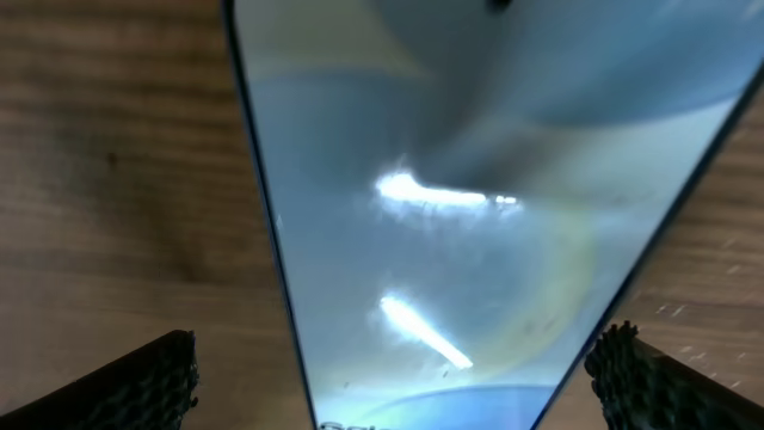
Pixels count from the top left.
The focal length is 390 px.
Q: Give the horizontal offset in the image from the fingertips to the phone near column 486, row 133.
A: right: 2.0 centimetres
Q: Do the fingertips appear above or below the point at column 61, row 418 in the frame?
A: above
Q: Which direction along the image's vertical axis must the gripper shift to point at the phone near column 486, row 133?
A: up
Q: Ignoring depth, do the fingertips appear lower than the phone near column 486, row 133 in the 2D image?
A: yes
